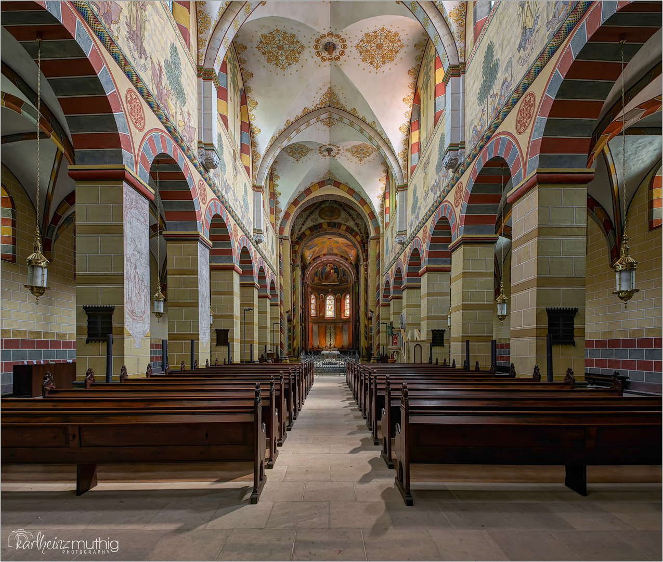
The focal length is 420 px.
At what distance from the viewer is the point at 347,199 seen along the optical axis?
957 inches

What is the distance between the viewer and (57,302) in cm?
1179

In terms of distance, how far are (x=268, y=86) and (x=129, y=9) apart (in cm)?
867

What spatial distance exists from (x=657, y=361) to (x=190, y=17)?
39.7 ft

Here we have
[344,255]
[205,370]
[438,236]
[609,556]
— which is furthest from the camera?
[344,255]

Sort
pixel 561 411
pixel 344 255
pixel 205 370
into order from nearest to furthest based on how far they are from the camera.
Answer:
pixel 561 411 → pixel 205 370 → pixel 344 255

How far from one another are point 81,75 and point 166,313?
50.8 ft

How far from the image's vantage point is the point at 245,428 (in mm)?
3383

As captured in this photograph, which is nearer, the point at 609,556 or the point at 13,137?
the point at 609,556

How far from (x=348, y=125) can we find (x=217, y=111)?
7.73 m

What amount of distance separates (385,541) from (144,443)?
1.93 meters

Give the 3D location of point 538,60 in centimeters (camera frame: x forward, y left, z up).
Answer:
(568, -281, 299)

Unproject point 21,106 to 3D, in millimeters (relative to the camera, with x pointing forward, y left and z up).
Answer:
(7258, 5366, 3015)

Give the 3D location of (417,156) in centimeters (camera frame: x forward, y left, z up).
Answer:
(1484, -305, 438)

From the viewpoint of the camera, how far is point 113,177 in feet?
18.6

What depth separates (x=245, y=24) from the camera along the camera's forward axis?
12.0 metres

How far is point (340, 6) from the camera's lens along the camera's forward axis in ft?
38.6

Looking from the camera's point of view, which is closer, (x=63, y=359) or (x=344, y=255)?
(x=63, y=359)

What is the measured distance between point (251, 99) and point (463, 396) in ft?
43.4

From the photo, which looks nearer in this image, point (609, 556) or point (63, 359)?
point (609, 556)

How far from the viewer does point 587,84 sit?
5.22m

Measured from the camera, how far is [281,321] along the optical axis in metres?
24.3

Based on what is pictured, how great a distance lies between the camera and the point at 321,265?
40.5 metres
